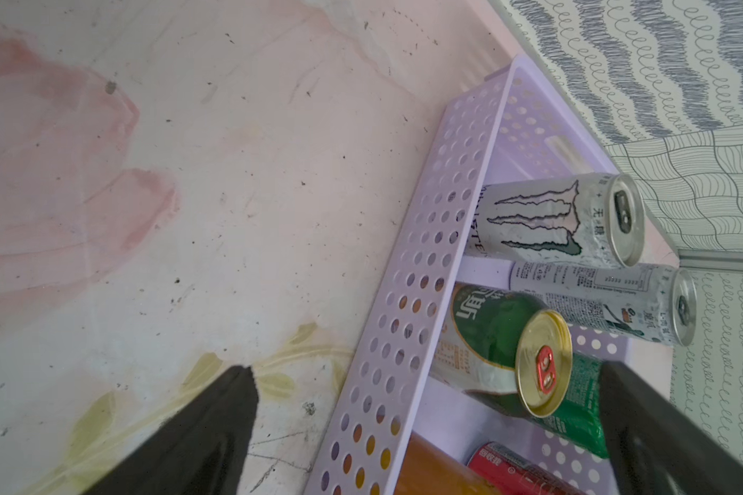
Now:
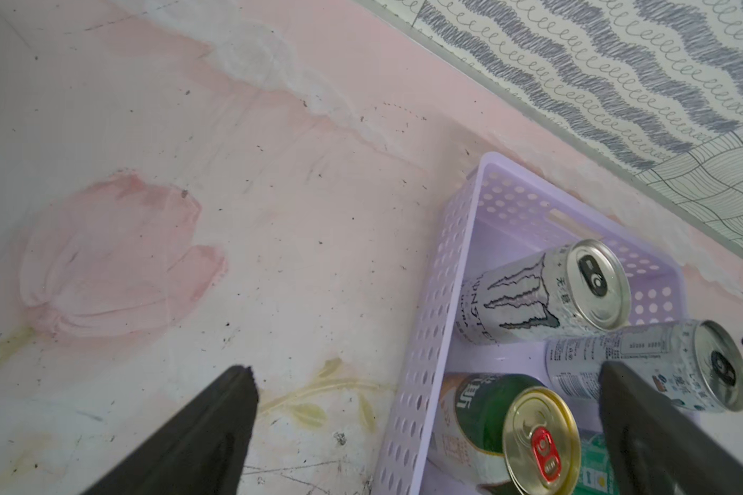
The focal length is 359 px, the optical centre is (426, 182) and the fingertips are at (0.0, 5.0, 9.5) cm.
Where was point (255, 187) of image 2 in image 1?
[221, 95]
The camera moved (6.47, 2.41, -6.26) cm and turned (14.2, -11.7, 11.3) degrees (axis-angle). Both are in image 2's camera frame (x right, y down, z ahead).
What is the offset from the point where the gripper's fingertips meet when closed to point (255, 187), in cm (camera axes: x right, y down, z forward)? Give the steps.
Match in image 1: (221, 95)
Lens distortion: small
With the camera's turn undone = (221, 95) rotated by (-14.2, 11.7, -11.3) degrees = (308, 219)
Disparity in x = 308 - 255 = 53 px
Pixels from centre = 308 - 426 = -118 px
Depth = (focal length * move right - pixels from centre * move ahead) / disparity = (359 * 6.47 - (-118) * (-6.26)) / 53 = (2322.73 - 738.68) / 53 = 1584.05 / 53 = 29.9 cm
Right of the camera = (x - centre x) * depth / focal length = (255 - 426) * 29.9 / 359 = -14.2 cm
Down from the camera = (y - centre y) * depth / focal length = (187 - 182) * 29.9 / 359 = 0.4 cm
From the fingertips = (right, down, depth) - fingertips = (-14.2, 0.4, 29.9) - (0.0, 5.0, 9.5) = (-14.2, -4.6, 20.4) cm
Between the fingers? no
